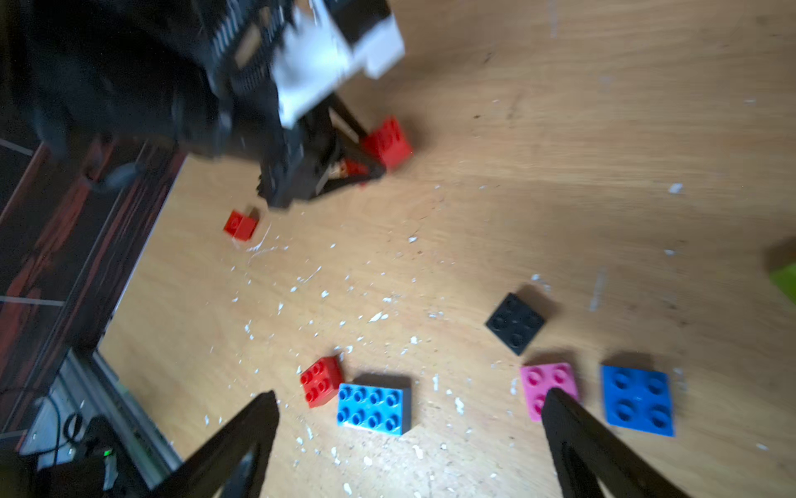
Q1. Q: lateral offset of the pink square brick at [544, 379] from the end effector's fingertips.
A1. Right by 0.095 m

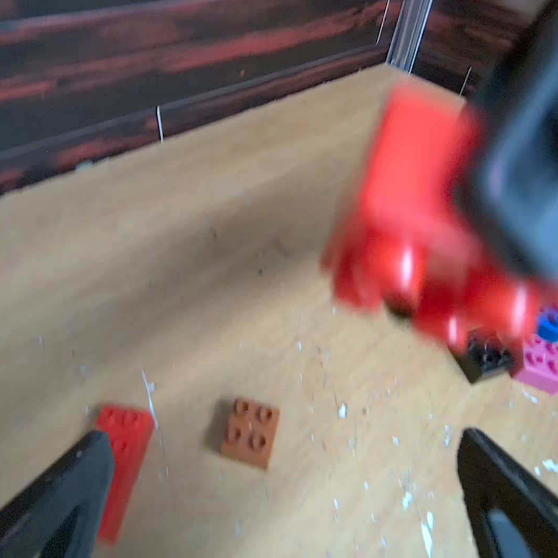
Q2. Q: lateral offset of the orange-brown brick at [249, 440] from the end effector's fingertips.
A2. Left by 0.017 m

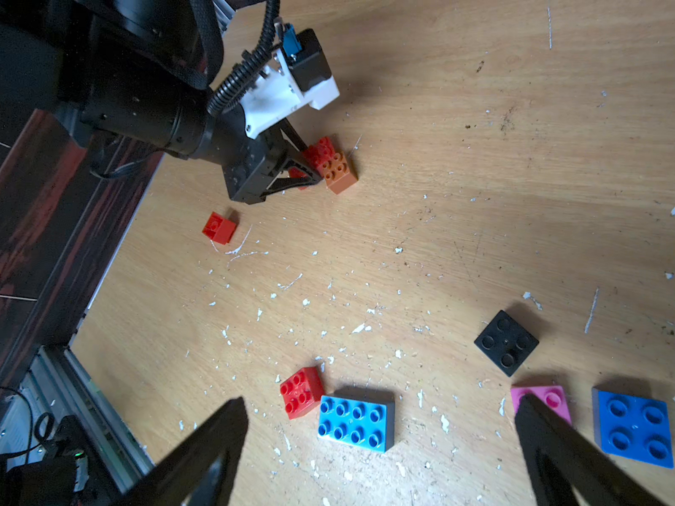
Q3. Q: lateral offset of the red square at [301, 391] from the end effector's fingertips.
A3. Left by 0.069 m

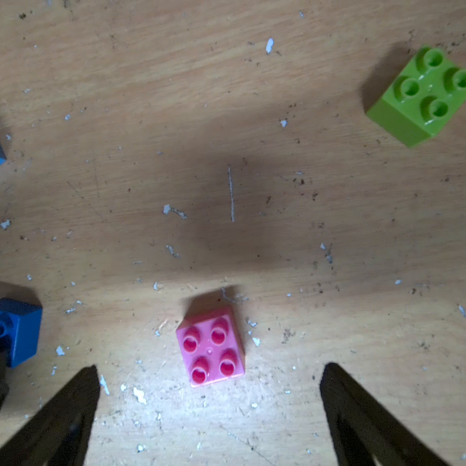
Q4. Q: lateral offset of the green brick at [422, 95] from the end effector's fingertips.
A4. Right by 0.108 m

